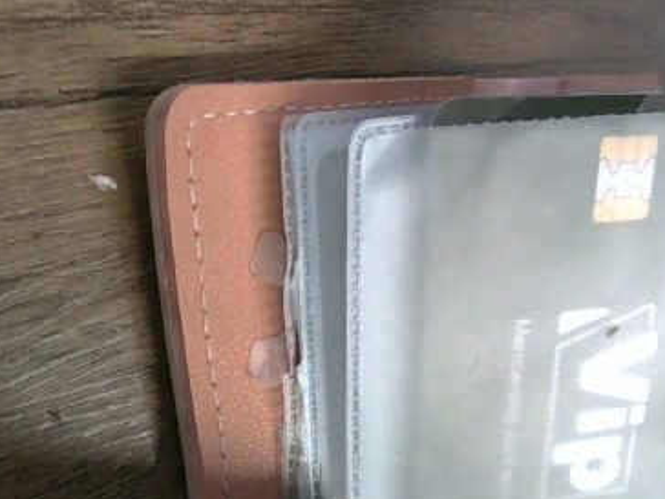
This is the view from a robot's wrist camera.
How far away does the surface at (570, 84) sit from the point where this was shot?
0.147 meters

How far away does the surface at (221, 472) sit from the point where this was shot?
0.083 meters

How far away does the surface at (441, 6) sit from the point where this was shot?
0.122 meters

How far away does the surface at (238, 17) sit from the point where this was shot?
0.090 meters

